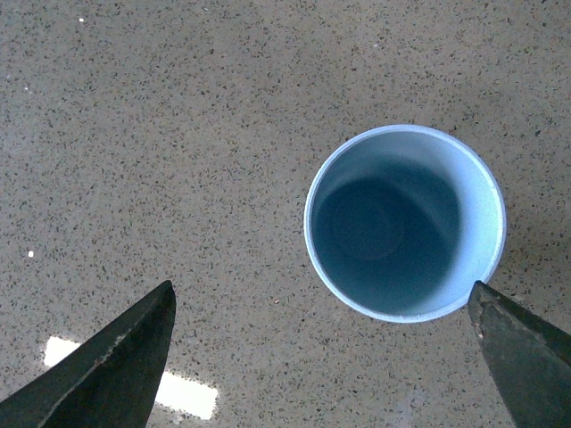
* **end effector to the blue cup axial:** 12.7 cm
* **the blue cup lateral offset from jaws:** 7.1 cm to the right
